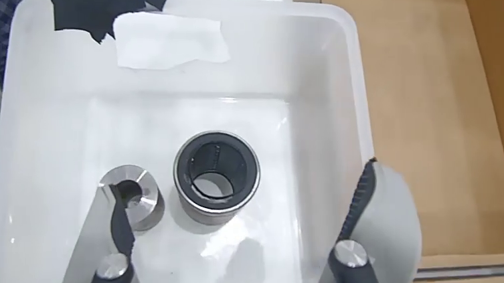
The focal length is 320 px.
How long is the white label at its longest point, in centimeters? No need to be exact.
7
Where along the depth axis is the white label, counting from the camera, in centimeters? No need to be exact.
21
